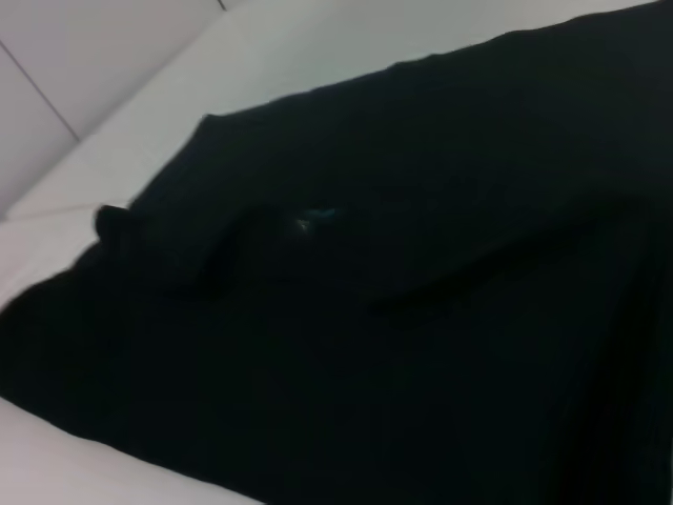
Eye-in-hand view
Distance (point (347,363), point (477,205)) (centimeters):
12.4
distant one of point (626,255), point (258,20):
point (258,20)
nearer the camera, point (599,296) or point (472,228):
point (599,296)
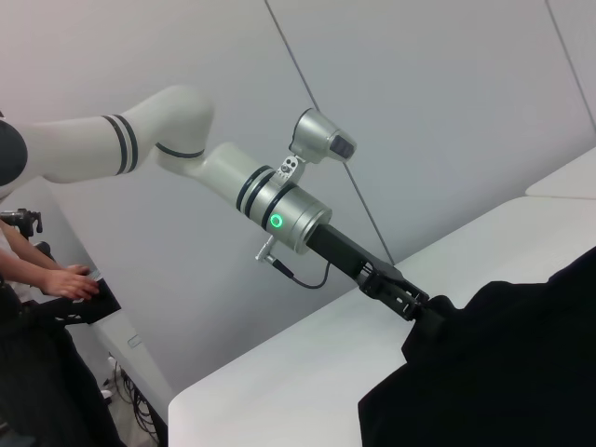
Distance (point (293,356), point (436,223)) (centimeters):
35.3
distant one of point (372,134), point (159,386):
point (159,386)
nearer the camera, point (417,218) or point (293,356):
point (293,356)
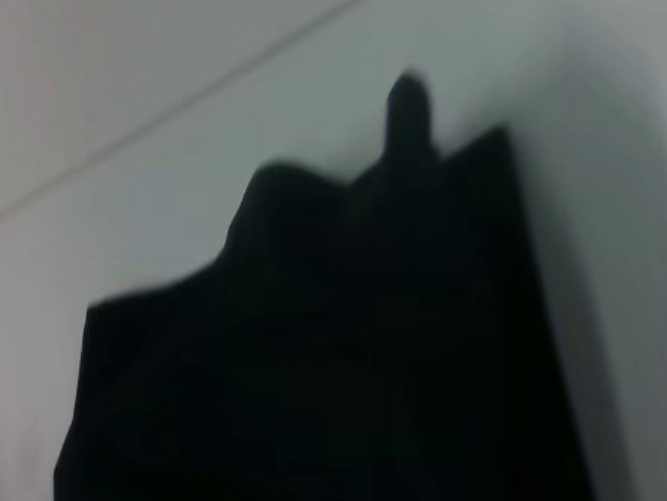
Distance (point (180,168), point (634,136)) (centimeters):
23.7
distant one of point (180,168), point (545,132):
point (180,168)
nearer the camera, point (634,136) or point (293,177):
point (634,136)
